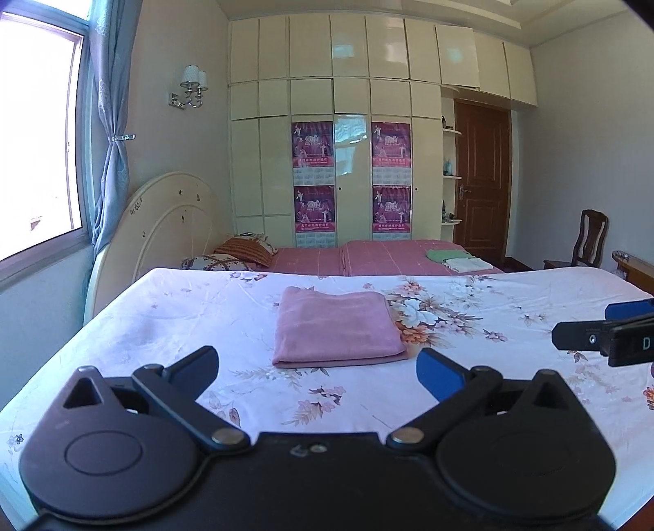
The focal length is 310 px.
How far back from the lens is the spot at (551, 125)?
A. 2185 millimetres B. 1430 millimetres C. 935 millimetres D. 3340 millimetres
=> A. 2185 millimetres
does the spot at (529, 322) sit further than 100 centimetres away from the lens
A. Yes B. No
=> B. No
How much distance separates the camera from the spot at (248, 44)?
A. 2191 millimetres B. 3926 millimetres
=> A. 2191 millimetres
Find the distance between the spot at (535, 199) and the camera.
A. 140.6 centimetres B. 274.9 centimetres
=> B. 274.9 centimetres
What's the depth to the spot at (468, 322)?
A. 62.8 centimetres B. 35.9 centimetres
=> A. 62.8 centimetres
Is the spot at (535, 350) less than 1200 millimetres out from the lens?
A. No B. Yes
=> B. Yes
